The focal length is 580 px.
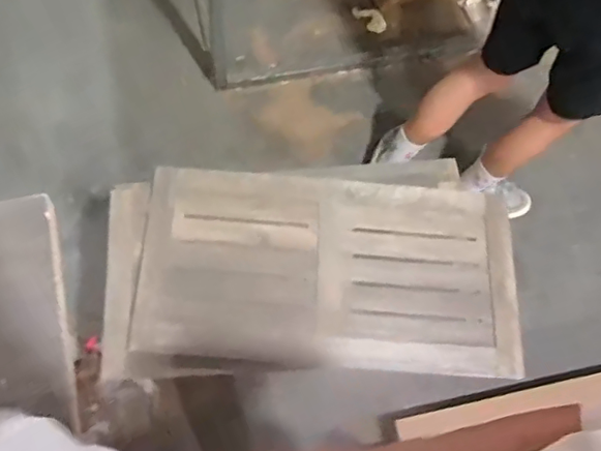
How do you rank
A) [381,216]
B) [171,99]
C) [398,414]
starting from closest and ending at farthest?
[381,216] < [398,414] < [171,99]

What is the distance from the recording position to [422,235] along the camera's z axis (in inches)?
47.66

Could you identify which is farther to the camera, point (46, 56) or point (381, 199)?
point (46, 56)

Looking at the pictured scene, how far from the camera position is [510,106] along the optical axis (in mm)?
1729

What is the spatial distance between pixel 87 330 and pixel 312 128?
2.836 ft

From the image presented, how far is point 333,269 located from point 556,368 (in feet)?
2.607

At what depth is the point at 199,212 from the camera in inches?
45.65

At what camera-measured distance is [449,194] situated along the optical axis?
1255 mm

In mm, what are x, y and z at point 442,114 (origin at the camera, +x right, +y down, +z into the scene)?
(359, -283, 1484)

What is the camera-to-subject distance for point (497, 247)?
47.85 inches

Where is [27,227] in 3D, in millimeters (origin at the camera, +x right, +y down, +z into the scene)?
(-348, 2, 715)

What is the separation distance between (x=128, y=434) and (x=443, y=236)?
33.75 inches

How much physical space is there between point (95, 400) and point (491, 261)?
98.3 centimetres

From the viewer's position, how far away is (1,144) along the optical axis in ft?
5.192

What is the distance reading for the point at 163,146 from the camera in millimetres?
1517

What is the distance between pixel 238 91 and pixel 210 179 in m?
0.616

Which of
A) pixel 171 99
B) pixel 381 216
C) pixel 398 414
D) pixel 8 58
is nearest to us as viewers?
pixel 381 216

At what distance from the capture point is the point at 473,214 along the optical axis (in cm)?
124.2

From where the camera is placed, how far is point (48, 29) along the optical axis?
5.562 ft

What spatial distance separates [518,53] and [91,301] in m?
1.206

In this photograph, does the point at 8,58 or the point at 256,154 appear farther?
the point at 8,58

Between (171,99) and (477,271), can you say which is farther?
(171,99)

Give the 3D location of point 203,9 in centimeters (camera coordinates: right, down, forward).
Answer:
(-31.2, -69.1, 182.7)
